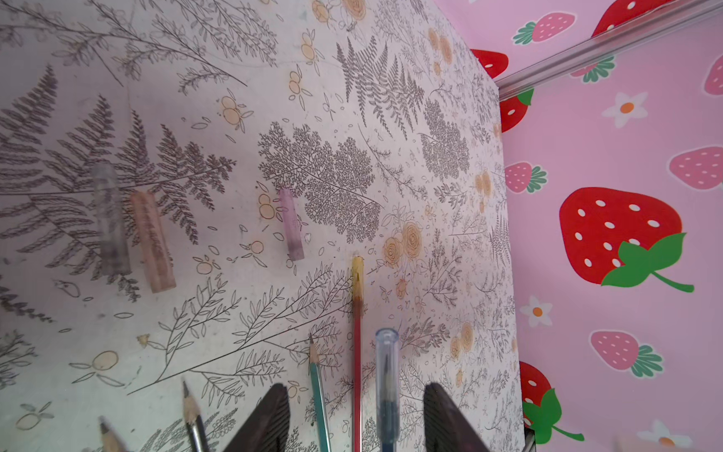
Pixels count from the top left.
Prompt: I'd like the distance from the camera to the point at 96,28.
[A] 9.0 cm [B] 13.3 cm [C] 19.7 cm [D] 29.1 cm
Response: B

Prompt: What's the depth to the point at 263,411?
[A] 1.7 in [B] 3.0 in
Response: B

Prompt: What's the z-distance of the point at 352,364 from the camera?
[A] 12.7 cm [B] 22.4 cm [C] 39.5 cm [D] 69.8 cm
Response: B

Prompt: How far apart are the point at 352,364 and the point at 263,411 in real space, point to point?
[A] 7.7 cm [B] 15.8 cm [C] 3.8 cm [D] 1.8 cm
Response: B

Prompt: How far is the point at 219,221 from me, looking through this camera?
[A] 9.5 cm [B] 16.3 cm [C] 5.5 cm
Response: B

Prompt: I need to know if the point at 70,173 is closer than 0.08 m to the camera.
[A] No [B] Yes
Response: A

